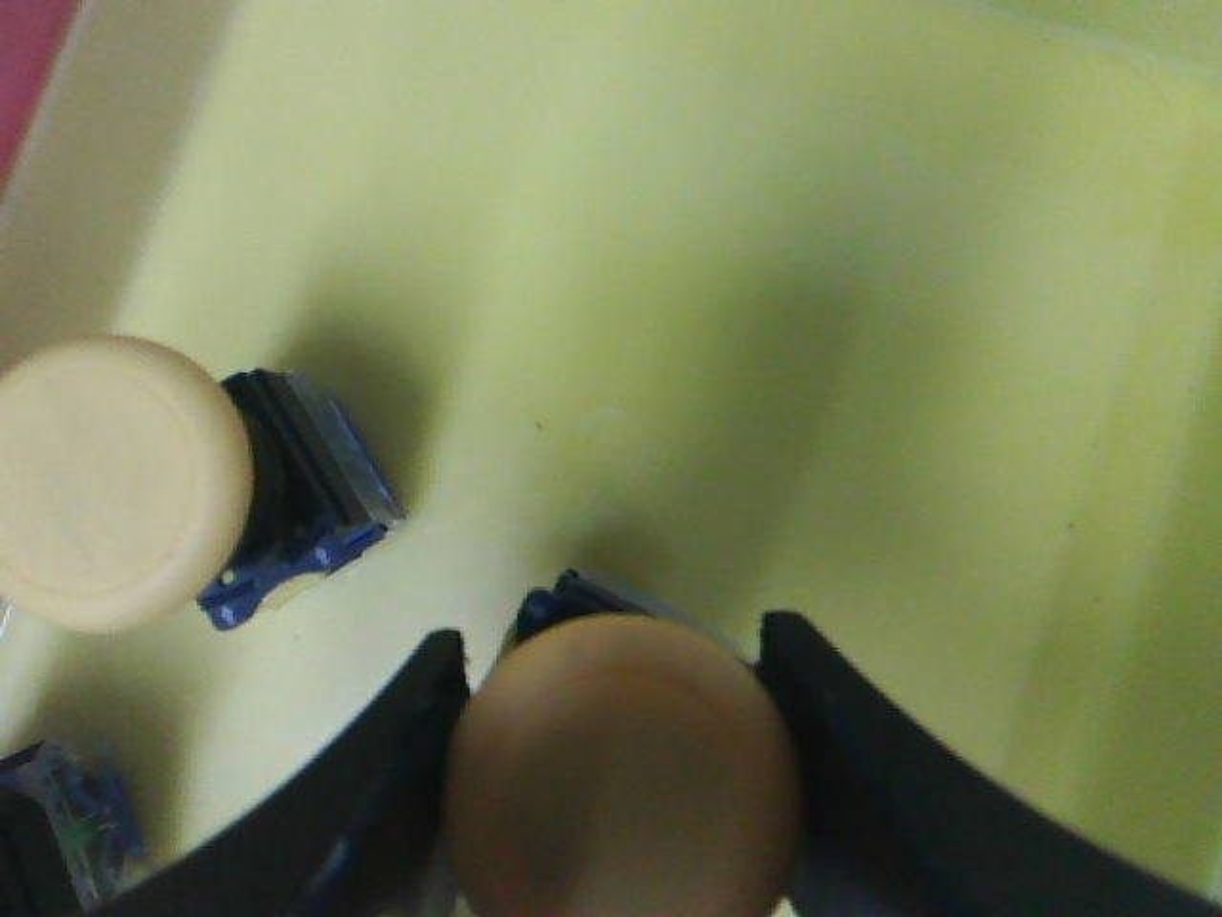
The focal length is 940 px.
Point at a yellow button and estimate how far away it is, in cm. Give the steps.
Location: (125, 447)
Edge pixels: (126, 339), (126, 625)
Size in the image = 625 - 339 = 286 px
Real size ≈ 3.8 cm
Distance from the camera = focal length · real size / size in the image = 940 · 3.8 / 286 = 12.5 cm
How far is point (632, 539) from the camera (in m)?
0.192
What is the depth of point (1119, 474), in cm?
18.7
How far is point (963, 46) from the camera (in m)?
0.198
